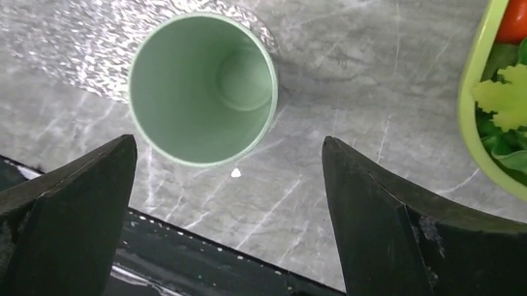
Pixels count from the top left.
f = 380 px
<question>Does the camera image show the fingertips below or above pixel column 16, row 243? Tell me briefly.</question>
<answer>In the camera image, the fingertips are above pixel column 16, row 243.</answer>
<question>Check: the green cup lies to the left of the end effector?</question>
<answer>Yep.</answer>
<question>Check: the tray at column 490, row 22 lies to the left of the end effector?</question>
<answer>Nope.</answer>
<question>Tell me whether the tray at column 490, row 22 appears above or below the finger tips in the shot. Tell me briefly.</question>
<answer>In the shot, the tray at column 490, row 22 is above the finger tips.</answer>
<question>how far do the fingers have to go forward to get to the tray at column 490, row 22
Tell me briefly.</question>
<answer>Close to 9.7 centimeters.</answer>
